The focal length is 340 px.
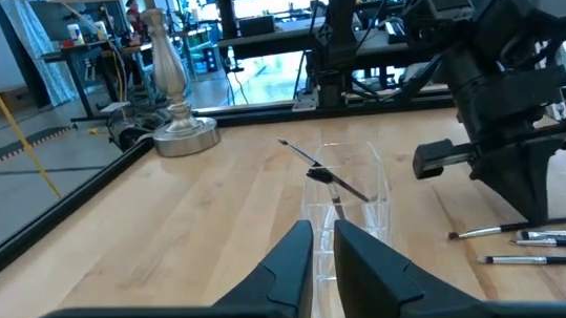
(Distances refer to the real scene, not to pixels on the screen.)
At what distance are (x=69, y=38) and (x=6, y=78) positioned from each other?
66.64 inches

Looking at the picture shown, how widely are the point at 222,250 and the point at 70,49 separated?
13.688ft

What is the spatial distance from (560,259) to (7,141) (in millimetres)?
5138

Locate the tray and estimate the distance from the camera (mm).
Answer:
(362,175), 466 mm

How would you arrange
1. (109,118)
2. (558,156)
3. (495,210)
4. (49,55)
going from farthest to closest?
(49,55)
(109,118)
(558,156)
(495,210)

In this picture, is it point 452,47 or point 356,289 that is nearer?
point 356,289

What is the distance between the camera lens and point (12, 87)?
15.555 ft

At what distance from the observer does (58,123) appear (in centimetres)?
418.1

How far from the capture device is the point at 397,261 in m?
0.07

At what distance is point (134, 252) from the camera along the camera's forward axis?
14.88 inches

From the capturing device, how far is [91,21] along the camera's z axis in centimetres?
364.1

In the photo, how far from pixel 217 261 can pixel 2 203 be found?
9.786 feet

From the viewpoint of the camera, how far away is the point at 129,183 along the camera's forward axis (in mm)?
553

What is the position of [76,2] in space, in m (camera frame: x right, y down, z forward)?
(-0.331, -0.249, 0.550)

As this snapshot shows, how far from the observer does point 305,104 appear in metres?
0.74

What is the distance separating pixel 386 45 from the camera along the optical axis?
102.7 cm

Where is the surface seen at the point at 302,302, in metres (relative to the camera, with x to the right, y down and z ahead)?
(0.004, 0.029, 0.067)

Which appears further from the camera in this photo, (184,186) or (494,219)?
(184,186)
